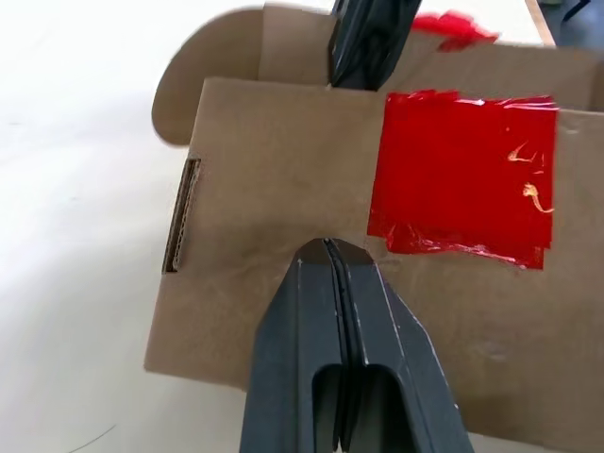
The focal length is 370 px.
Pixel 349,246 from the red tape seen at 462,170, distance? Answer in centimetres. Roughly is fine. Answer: about 4 centimetres
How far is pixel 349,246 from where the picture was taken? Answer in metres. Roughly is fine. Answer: about 0.09 metres
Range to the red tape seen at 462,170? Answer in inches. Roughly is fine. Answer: about 4 inches
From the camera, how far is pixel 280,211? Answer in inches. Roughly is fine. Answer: about 4 inches
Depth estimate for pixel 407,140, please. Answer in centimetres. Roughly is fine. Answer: about 11 centimetres
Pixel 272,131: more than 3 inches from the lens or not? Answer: yep
